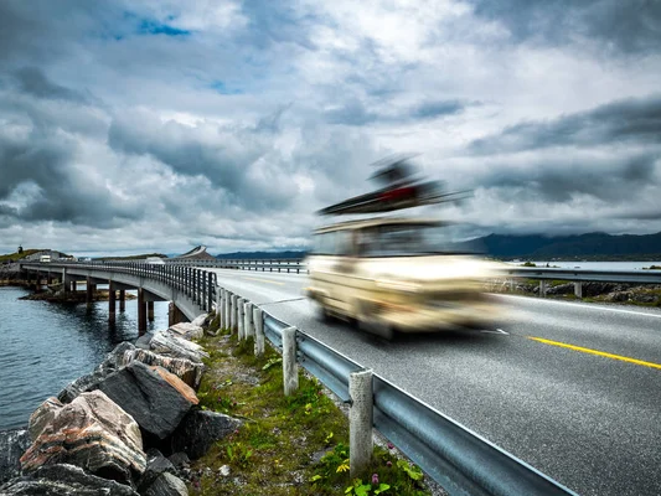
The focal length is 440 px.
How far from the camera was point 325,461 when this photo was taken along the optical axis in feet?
12.1

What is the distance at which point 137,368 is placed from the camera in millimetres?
4959

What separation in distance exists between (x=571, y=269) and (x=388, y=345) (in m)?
8.30

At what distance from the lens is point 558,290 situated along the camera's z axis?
16697 mm

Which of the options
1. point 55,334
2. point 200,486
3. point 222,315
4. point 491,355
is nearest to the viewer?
point 200,486

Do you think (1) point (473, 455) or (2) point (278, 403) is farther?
(2) point (278, 403)

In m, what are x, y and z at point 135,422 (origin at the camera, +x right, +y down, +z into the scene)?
(-1.94, 1.74, 4.32)

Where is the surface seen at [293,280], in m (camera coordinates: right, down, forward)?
(-2.14, 1.90, 25.11)

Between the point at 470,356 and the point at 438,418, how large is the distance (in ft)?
13.4

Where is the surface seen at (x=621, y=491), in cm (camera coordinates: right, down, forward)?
(185, 155, 283)

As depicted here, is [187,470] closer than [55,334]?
Yes

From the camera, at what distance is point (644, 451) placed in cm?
333

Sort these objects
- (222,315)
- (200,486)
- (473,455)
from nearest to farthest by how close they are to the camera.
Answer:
(473,455), (200,486), (222,315)

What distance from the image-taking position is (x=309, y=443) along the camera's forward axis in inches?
167

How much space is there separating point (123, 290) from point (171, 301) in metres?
28.6

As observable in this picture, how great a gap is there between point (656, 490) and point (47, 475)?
395cm

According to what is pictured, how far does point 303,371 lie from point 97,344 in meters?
27.5

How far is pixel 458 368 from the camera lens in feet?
18.4

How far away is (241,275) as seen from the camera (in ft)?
112

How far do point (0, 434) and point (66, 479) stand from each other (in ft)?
7.98

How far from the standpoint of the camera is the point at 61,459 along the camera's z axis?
337 cm

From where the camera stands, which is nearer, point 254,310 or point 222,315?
point 254,310

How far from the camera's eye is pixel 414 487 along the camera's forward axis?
123 inches
